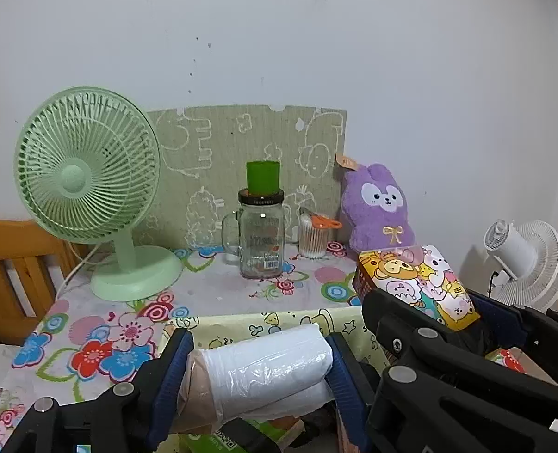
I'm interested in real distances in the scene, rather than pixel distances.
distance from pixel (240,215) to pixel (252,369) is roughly 360 mm
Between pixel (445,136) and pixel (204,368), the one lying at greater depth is pixel (445,136).
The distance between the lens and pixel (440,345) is 68 mm.
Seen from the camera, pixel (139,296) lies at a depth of 400 mm.
